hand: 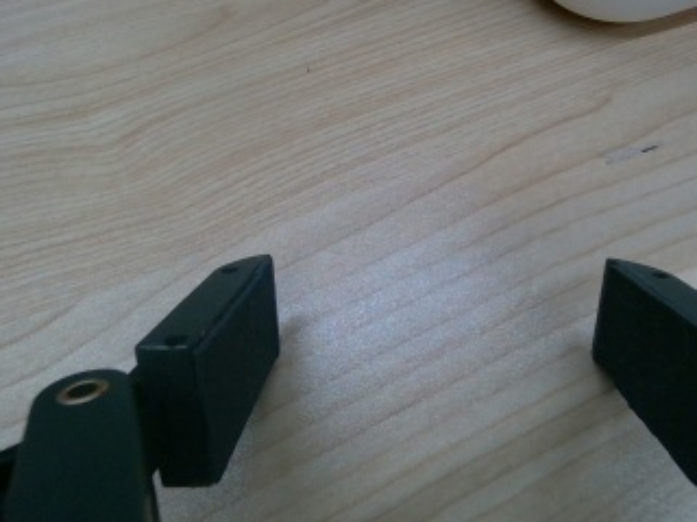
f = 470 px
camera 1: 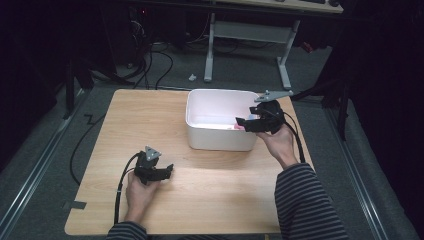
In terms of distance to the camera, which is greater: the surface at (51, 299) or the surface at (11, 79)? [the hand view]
the surface at (11, 79)
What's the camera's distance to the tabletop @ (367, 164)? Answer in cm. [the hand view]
13.1 cm
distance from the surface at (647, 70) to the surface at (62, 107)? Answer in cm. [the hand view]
18.1 cm
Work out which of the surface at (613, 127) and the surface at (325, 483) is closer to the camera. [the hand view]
the surface at (325, 483)
